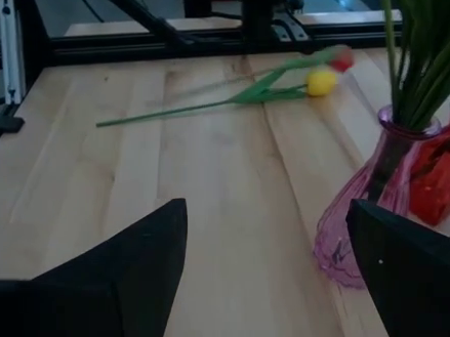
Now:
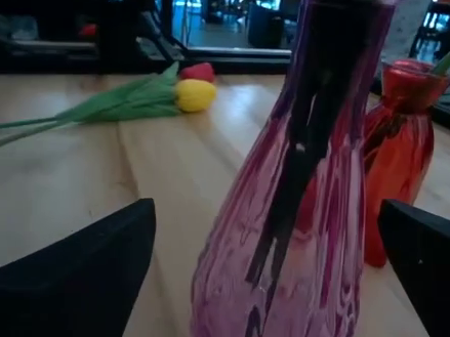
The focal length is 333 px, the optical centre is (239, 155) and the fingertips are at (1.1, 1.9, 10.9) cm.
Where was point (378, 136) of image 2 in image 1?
[440, 150]
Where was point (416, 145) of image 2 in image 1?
out of view
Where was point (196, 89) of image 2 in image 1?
[319, 80]
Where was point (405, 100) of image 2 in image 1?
out of view
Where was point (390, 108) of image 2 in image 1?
out of view
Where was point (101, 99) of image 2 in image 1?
[253, 87]
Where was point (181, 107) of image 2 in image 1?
[308, 92]
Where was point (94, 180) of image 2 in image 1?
[256, 151]
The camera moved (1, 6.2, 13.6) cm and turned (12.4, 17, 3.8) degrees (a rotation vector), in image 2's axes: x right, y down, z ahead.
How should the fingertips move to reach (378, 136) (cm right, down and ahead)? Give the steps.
In image 1: (440, 150)
Lens distortion: small
With the camera's turn undone = (440, 150) rotated by (-12.4, -17, -3.8) degrees = (326, 211)
Shift in y = 211 - 136 = 75 px
Pixels from centre = 211 - 155 = 56 px
Depth = (focal length * move down - pixels from centre * move ahead) / shift = (333 * 6.2 - 56 * 13.6) / 75 = (2064.6 - 761.6) / 75 = 1303 / 75 = 17.4 cm
Right of the camera = (x - centre x) * depth / focal length = (378 - 239) * 17.4 / 333 = 7.3 cm
Down from the camera = (y - centre y) * depth / focal length = (136 - 155) * 17.4 / 333 = -1.0 cm
From the fingertips = (right, down, depth) - fingertips = (7.3, -1.0, 17.4) - (1.1, 1.9, 10.9) = (6.2, -2.9, 6.5) cm
Is that point where the fingertips would close? no
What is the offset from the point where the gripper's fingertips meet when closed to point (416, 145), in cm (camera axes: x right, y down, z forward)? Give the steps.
In image 1: out of view, so can't triangulate
Depth by eye ~ 17.2 cm
Right of the camera = (x - centre x) * depth / focal length = (416 - 239) * 17.2 / 333 = 9.1 cm
Down from the camera = (y - centre y) * depth / focal length = (145 - 155) * 17.2 / 333 = -0.5 cm
From the fingertips = (right, down, depth) - fingertips = (9.1, -0.5, 17.2) - (1.1, 1.9, 10.9) = (8.0, -2.4, 6.3) cm
Is that point where the fingertips would close? no
